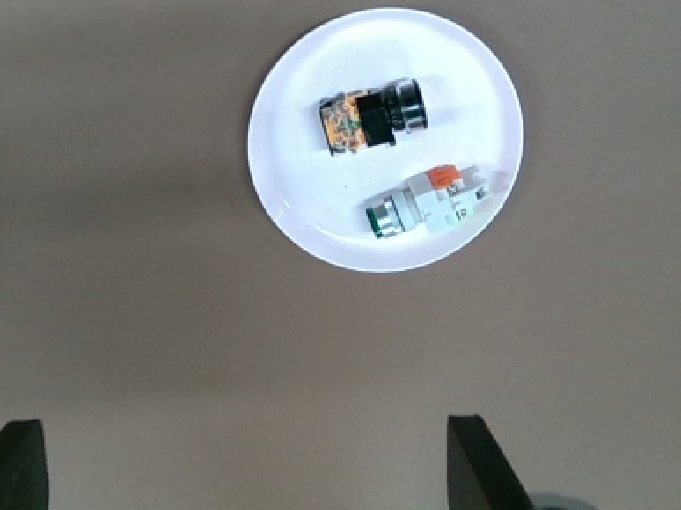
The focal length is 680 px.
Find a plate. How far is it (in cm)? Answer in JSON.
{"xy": [315, 192], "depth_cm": 48.5}
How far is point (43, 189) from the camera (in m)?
0.490
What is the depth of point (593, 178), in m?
0.482
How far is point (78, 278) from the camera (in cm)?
51.3
